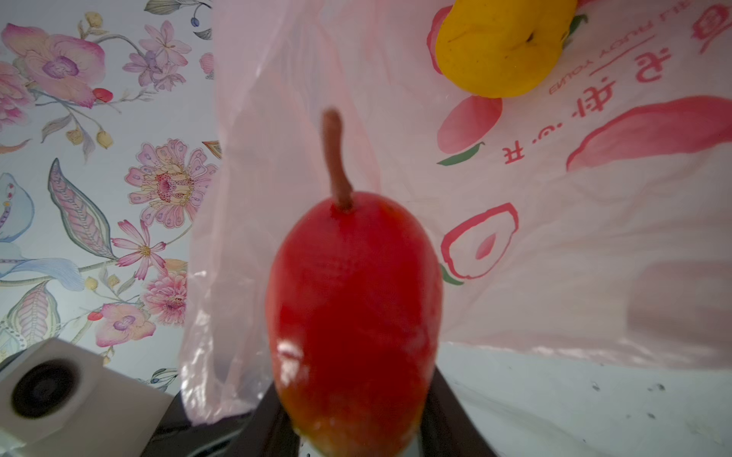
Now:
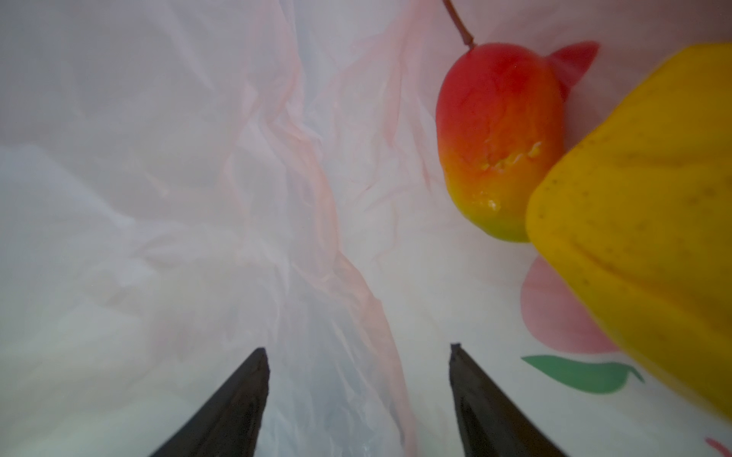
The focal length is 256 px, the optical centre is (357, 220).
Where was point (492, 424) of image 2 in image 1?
on the gripper
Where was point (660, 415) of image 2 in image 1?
[510, 182]
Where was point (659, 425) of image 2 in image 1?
[511, 189]
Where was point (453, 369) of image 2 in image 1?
on the gripper
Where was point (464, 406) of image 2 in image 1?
on the gripper
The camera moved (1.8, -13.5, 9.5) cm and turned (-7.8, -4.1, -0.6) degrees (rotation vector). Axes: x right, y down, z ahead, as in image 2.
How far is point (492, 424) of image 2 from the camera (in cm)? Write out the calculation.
Match in image 1: it moves with the camera, so can't triangulate
Depth by eye ≈ 6.4 cm
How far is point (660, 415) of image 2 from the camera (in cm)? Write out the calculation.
Match in image 1: (510, 182)
Lens distortion: small, but non-square pixels can throw off triangulation
Depth by eye ≈ 10.9 cm
